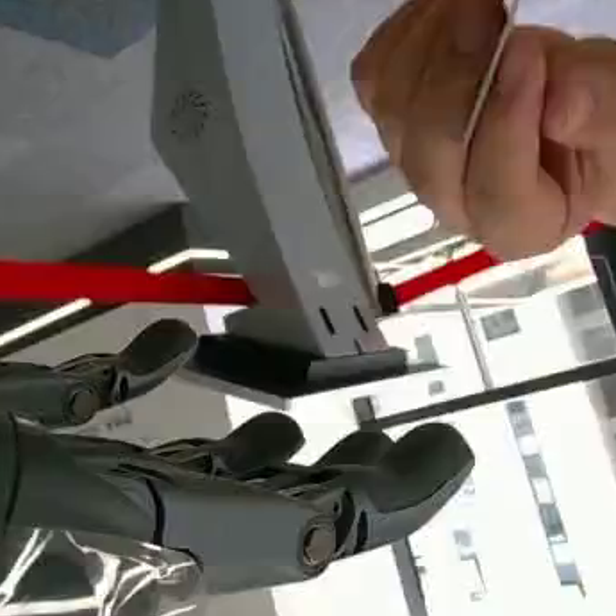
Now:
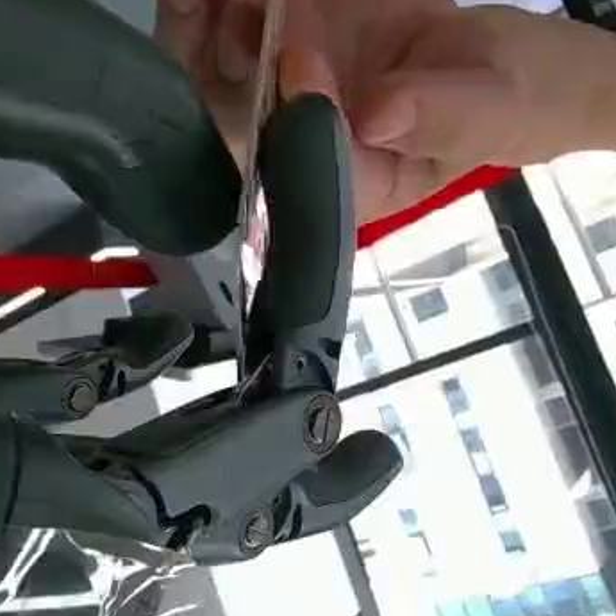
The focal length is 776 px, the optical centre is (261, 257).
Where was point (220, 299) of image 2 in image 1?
[312, 318]
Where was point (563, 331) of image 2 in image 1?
out of view
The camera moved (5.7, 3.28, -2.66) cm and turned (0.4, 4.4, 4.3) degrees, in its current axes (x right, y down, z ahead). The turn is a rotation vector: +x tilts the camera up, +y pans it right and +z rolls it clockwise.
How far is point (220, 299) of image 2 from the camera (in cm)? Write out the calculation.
Same point in image 1: (312, 318)
Lens distortion: small
With the camera's turn undone = (312, 318) rotated by (-0.4, -4.4, -4.3) degrees = (257, 322)
Shift in x = 257 − 220 = 37 px
Pixels from centre = 257 − 261 = -4 px
Depth = (focal length × move right − pixels from centre × move ahead) / shift = (776 × 5.7 − (-4) × (-2.66)) / 37 = (4423.2 − 10.64) / 37 = 4412.56 / 37 = 119.3 cm
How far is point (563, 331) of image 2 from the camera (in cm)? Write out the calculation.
Same point in image 1: out of view, so can't triangulate
Depth by eye ≈ 303.4 cm
